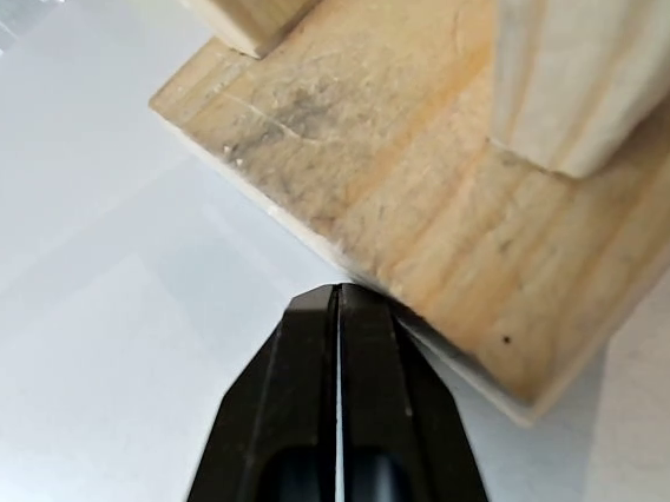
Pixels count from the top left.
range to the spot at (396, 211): 8.0 centimetres
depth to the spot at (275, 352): 6.4 centimetres
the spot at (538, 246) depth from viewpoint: 6.7 centimetres
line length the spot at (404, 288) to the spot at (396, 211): 1.8 centimetres
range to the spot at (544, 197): 7.0 centimetres
